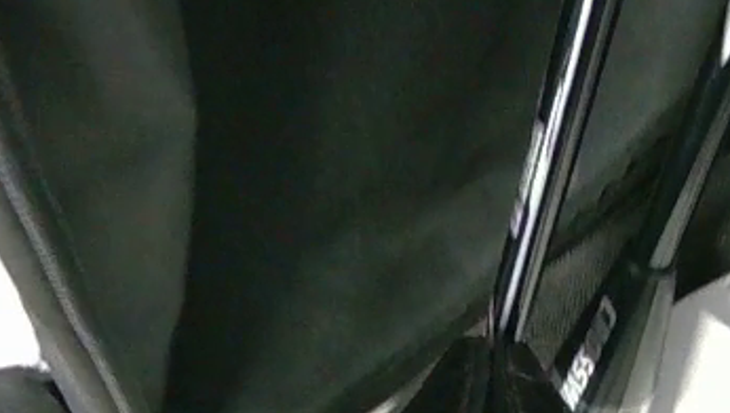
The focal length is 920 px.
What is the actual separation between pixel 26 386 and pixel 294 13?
27.1 centimetres

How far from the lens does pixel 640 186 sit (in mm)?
151

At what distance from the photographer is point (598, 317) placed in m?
0.162

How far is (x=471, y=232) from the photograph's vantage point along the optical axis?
0.207m

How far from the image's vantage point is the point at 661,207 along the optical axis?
0.142 metres

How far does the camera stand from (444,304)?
223 mm

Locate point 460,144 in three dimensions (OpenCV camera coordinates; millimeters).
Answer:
(21, -13, 196)

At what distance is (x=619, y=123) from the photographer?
5.86 inches

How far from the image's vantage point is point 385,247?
0.224m

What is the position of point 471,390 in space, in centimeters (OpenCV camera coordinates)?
(1.4, 2.3, 11.4)

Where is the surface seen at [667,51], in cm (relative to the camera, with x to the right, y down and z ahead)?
(4.7, -2.4, 13.6)

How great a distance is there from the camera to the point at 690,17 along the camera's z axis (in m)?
0.131

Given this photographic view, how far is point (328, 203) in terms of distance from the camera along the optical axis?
0.223 metres

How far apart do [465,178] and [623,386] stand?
0.059 meters
